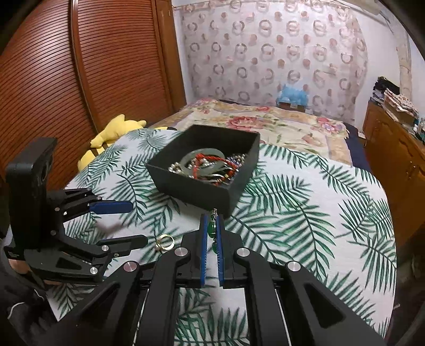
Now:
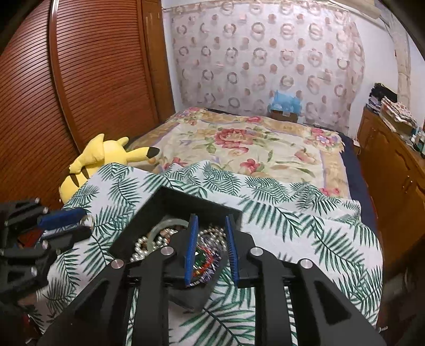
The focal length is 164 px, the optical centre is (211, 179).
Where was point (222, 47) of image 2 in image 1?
[232, 43]
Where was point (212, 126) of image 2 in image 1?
[224, 114]
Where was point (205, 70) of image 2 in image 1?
[216, 65]
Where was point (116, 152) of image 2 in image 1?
hidden
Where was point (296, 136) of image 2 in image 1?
[303, 124]
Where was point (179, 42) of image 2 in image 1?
[190, 38]
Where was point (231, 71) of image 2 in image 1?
[241, 66]
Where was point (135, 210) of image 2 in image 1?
hidden
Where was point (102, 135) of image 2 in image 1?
[123, 115]
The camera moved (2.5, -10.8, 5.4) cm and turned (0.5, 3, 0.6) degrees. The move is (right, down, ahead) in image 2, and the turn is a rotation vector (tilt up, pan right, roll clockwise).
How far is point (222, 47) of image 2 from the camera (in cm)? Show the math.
Same point in image 1: (232, 43)
Lens distortion: too large to triangulate
Depth by eye ≈ 143.3 cm
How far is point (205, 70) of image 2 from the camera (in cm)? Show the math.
Same point in image 1: (216, 65)
Lens distortion: too large to triangulate
Depth by eye ≈ 170.2 cm
